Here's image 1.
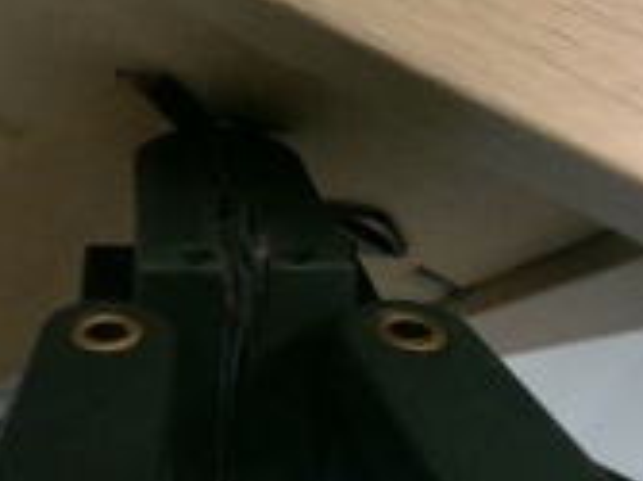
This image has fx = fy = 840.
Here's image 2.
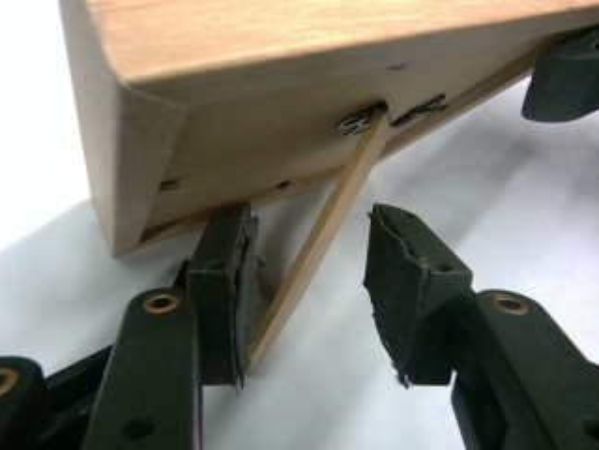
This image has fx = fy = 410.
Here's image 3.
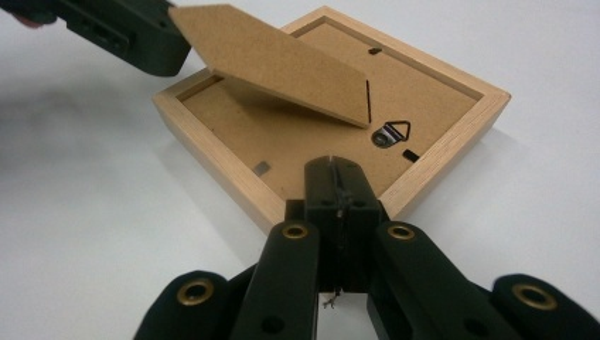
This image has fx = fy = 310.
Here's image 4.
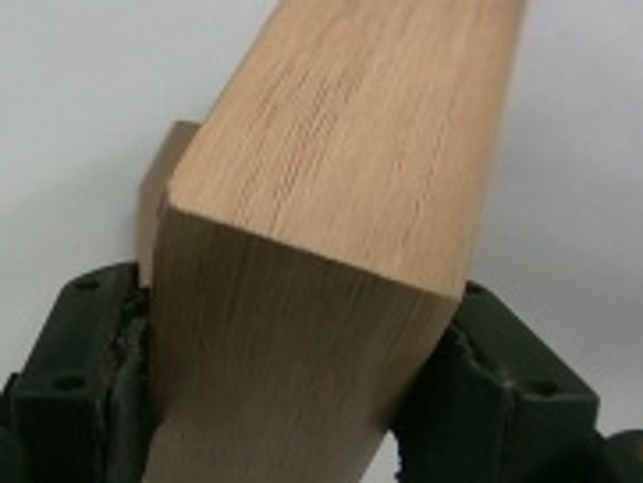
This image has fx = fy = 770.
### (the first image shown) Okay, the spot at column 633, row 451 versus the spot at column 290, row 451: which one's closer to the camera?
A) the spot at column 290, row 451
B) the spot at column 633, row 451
A) the spot at column 290, row 451

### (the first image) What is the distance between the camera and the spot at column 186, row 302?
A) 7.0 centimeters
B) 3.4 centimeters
A) 7.0 centimeters

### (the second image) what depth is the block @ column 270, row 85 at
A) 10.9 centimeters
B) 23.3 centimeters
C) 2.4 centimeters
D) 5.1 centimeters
D) 5.1 centimeters

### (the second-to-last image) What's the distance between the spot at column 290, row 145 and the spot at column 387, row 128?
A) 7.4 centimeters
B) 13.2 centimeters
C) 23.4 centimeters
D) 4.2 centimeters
D) 4.2 centimeters

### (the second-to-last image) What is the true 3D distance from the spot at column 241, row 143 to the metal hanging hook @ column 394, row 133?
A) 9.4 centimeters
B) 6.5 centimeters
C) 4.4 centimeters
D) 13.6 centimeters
B) 6.5 centimeters

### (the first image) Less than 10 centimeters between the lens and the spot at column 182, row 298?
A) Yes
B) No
A) Yes

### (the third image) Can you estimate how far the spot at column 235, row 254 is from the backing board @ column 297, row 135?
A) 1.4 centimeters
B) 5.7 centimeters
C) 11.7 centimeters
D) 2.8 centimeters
B) 5.7 centimeters

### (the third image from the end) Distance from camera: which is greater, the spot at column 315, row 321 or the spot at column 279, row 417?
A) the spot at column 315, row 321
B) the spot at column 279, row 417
A) the spot at column 315, row 321

